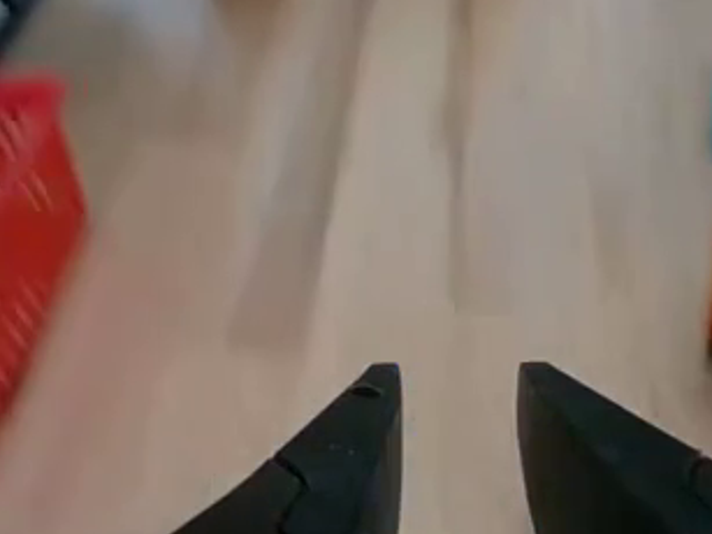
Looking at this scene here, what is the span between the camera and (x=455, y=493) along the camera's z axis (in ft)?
0.673

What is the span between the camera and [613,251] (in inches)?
9.79

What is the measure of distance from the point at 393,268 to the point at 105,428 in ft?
0.346

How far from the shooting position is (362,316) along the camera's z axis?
0.247 m

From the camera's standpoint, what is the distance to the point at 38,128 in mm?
242

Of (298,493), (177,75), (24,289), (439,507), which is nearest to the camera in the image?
(298,493)

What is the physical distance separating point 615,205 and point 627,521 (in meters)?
0.209

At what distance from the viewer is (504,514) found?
19.9cm

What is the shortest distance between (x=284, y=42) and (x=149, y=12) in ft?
0.269

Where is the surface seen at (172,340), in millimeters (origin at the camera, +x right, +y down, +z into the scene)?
(-61, 24, 253)

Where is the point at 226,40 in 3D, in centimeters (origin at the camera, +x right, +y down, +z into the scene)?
(-6.1, -10.8, 36.0)

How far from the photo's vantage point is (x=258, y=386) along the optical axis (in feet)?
0.775

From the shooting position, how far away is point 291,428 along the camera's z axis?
22.6cm

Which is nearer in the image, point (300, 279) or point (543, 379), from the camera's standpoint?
point (543, 379)

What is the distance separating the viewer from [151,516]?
215 millimetres

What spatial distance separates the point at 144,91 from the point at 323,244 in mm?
133

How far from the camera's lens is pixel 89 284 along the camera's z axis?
27.4 centimetres

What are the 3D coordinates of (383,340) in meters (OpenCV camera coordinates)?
(0.009, 0.023, 0.240)

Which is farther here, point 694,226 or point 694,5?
point 694,5

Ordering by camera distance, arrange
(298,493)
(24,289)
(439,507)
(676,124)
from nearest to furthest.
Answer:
(298,493) → (439,507) → (24,289) → (676,124)

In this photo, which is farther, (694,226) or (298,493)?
(694,226)

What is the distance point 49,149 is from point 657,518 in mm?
235

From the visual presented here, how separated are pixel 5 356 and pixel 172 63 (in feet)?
0.554
